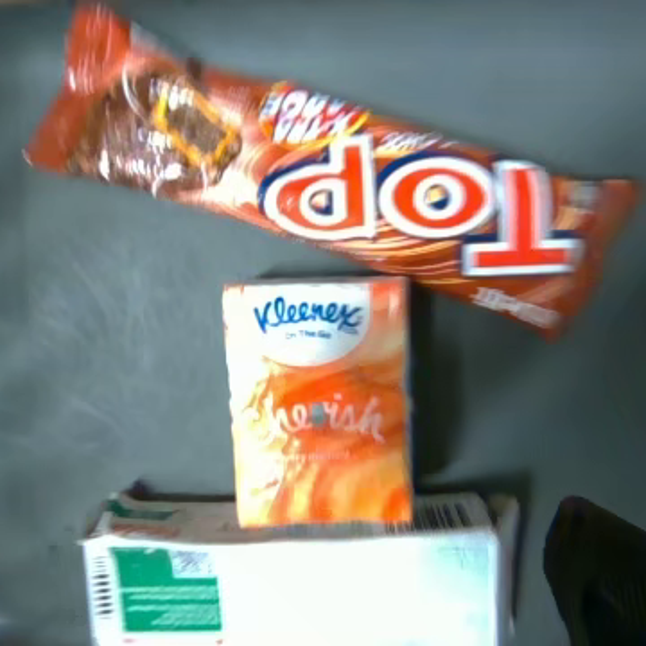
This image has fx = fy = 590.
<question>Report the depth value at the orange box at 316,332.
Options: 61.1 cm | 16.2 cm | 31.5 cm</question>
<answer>16.2 cm</answer>
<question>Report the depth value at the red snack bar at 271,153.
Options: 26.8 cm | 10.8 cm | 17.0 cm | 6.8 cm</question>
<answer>17.0 cm</answer>
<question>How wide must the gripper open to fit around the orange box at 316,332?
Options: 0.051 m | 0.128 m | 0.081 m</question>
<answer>0.051 m</answer>
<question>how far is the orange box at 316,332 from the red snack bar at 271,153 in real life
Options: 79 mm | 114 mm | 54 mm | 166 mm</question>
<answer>54 mm</answer>
